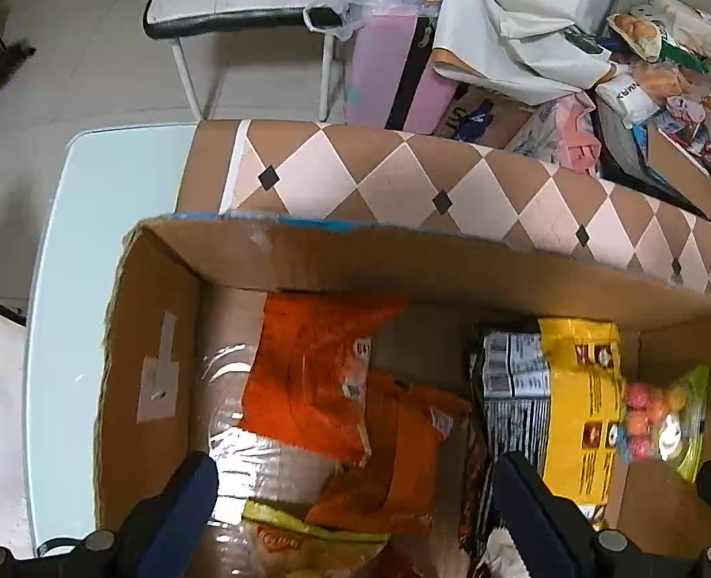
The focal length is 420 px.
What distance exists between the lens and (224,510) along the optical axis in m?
0.212

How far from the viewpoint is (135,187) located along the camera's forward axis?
0.255 meters

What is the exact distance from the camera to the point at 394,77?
766mm

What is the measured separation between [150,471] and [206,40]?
4.353 feet

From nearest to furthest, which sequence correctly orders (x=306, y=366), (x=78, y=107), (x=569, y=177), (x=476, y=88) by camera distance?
(x=306, y=366)
(x=569, y=177)
(x=476, y=88)
(x=78, y=107)

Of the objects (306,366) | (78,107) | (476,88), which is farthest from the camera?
(78,107)

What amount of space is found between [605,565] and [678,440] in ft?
0.693

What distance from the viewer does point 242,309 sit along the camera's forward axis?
0.771 feet

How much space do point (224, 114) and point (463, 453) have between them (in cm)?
107.6

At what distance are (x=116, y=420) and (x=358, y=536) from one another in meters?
0.144

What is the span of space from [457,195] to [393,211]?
0.048m

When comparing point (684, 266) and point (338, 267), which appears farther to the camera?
point (684, 266)

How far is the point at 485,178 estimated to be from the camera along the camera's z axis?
0.920 feet

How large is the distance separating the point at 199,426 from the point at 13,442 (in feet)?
1.696

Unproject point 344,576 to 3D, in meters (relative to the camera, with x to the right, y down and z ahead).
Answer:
(-0.006, 0.155, 0.185)

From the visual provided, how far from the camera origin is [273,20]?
0.656 m

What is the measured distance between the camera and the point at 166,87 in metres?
1.033

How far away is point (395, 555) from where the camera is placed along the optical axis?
0.211 m

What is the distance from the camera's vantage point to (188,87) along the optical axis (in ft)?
2.836

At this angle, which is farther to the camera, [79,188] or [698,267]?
[698,267]

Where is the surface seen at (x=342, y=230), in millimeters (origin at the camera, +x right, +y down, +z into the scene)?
(-5, -21, 145)

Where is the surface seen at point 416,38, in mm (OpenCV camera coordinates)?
(108, -459, 648)

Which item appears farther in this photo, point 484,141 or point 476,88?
point 484,141
